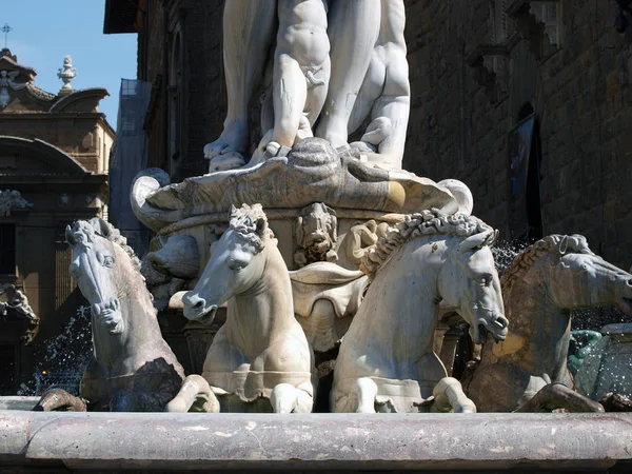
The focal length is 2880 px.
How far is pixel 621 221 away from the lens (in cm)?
2811

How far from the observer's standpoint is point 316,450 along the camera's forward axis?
8961 millimetres

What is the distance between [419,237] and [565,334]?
0.91 m

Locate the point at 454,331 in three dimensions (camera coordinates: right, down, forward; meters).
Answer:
(0.66, 0.45, 13.68)

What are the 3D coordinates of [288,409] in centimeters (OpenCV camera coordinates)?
(-11, 68, 1141)

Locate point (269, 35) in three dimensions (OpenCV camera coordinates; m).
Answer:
(-0.25, -1.09, 15.48)

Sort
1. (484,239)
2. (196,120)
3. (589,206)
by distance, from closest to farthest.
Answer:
(484,239), (589,206), (196,120)

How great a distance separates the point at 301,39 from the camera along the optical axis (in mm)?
14984

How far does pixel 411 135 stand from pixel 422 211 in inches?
1435

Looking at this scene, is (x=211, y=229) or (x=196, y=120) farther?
(x=196, y=120)

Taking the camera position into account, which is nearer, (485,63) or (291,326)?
(291,326)

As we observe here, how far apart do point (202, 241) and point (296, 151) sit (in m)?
0.94

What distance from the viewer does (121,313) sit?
40.3ft

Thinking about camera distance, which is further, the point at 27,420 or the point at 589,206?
the point at 589,206

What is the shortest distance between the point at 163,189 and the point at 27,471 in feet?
17.8

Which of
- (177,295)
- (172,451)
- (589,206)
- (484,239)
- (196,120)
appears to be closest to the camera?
(172,451)

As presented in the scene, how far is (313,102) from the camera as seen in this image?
1516 cm

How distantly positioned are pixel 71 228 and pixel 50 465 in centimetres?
289

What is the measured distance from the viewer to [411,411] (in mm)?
11711

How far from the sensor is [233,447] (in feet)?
29.4

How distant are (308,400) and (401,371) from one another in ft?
1.45

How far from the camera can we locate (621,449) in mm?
9312

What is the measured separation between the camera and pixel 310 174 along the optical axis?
1352cm
